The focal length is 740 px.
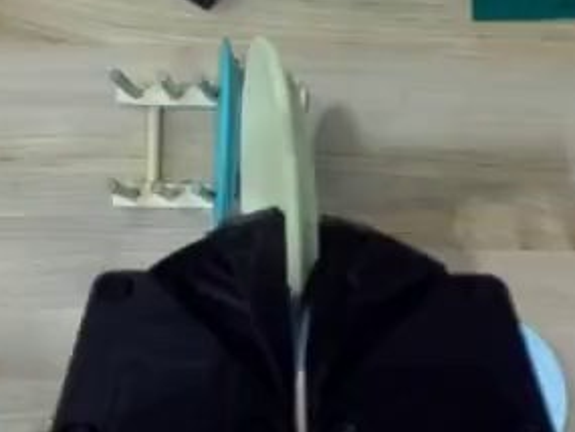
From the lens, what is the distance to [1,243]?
1.645 ft

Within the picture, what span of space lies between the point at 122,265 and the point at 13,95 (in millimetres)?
140

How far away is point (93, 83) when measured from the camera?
0.506 m

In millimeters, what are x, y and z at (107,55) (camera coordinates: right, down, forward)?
(-124, -111, 506)

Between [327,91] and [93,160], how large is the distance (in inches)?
6.55

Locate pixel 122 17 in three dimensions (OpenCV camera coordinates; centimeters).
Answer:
(-11.5, -13.9, 50.7)

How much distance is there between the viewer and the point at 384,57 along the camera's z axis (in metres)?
0.501

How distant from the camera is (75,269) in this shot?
0.499m

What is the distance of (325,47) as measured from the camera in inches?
19.78

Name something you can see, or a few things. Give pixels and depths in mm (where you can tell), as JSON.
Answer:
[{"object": "pale cream-yellow round plate", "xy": [273, 134]}, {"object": "small wooden dowel dish rack", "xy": [154, 146], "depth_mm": 494}, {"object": "teal plate", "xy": [226, 126], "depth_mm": 381}]

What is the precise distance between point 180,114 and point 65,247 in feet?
0.389

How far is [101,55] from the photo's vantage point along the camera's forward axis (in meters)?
0.506

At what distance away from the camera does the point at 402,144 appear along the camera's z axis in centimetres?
49.8

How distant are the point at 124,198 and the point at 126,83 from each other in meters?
0.075

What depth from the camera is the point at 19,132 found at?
50.5cm
